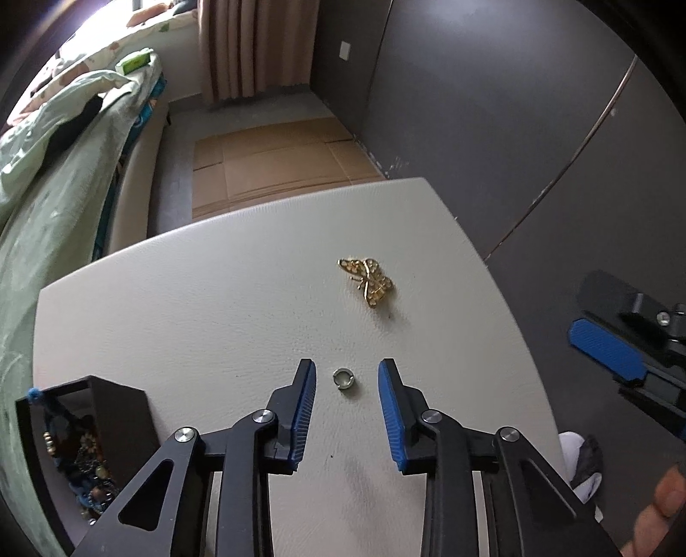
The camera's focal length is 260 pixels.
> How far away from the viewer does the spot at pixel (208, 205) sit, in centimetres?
73.9 centimetres
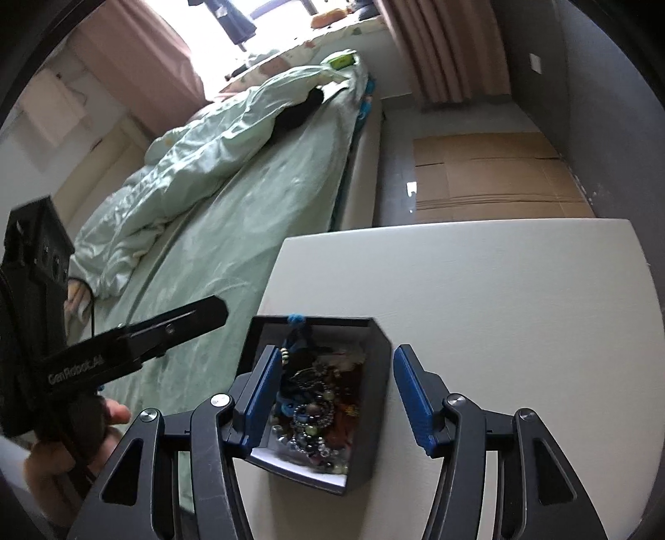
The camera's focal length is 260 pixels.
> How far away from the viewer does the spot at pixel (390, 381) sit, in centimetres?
18.8 centimetres
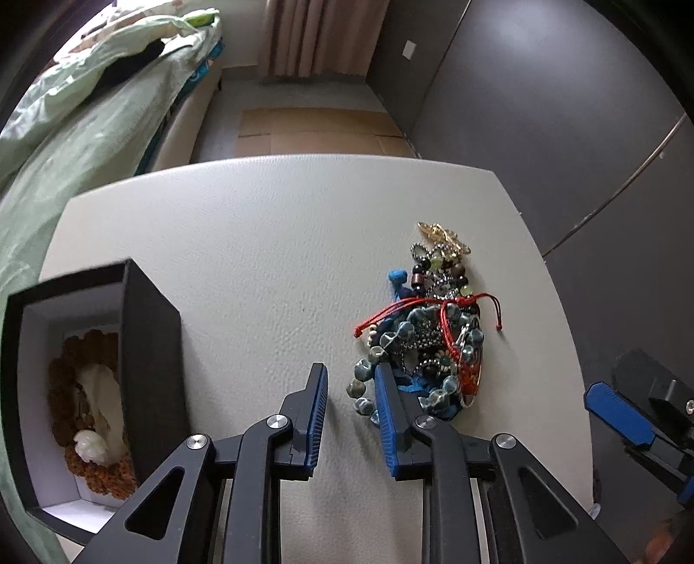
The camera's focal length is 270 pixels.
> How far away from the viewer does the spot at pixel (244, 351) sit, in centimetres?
12.5 centimetres
